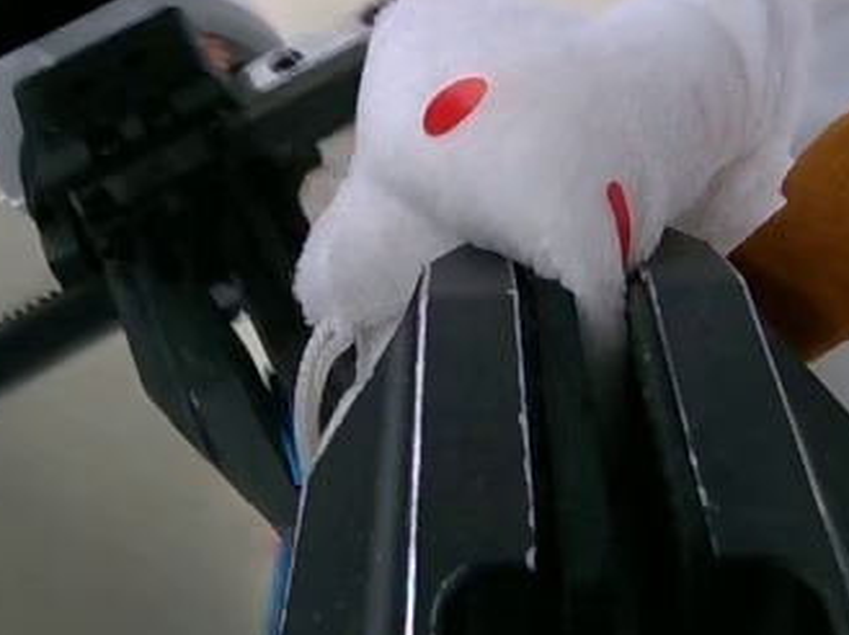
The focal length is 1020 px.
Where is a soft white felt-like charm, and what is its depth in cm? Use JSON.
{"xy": [527, 130], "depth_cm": 8.6}
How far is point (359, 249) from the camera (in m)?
0.098
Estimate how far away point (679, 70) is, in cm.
9.6
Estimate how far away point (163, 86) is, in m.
0.180
